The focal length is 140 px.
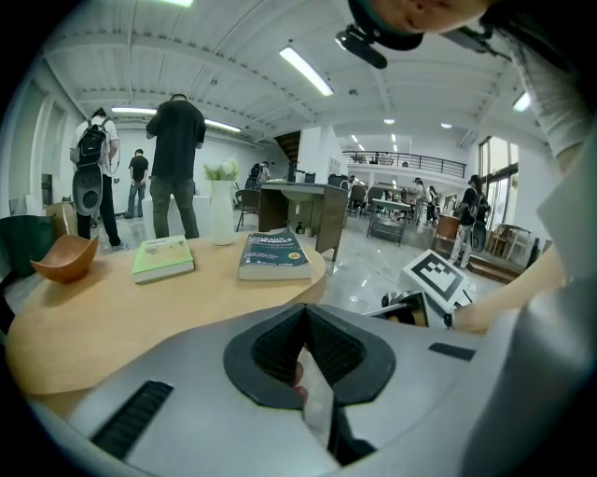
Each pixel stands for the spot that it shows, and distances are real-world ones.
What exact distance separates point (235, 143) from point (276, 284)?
223.23 inches

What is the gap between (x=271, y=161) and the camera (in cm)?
502.1

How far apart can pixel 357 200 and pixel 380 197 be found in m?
0.782

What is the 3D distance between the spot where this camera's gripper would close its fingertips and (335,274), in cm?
123.5

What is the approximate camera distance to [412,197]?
3.540 metres

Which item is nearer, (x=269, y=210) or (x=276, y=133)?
(x=269, y=210)

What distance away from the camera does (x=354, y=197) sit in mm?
3469

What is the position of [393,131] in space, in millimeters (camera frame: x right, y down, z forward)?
(2374, -2758, 2810)

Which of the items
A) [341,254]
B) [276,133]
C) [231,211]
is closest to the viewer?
[231,211]

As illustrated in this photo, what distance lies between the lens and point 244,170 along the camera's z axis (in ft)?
15.652

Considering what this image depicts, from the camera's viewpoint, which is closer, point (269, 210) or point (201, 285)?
point (201, 285)

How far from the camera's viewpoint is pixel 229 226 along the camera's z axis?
0.501 metres

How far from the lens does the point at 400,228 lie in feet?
8.173

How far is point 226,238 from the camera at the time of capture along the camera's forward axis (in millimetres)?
493

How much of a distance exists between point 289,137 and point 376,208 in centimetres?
355.3

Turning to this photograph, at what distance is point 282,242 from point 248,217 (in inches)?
119.51

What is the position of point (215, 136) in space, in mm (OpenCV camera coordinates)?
(-2828, -3281, 3602)

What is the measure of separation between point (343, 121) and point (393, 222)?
2570 millimetres

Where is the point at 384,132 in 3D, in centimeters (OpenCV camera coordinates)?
(220.2, -279.5, 295.7)

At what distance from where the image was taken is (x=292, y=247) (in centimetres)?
44.1

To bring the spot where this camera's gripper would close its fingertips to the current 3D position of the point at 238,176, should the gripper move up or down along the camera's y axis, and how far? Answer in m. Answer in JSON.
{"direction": "up", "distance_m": 0.280}

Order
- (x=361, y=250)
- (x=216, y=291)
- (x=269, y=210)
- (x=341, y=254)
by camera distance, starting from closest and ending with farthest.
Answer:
(x=216, y=291), (x=269, y=210), (x=341, y=254), (x=361, y=250)

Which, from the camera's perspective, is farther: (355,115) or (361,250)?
(355,115)

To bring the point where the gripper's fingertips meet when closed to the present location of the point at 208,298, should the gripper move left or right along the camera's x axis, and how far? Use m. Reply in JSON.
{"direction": "left", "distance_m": 0.195}

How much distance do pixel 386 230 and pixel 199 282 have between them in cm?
309.0

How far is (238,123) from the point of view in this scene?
3.281 metres

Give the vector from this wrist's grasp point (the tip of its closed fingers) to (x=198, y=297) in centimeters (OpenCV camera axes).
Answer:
(-21.7, 6.9, 12.1)
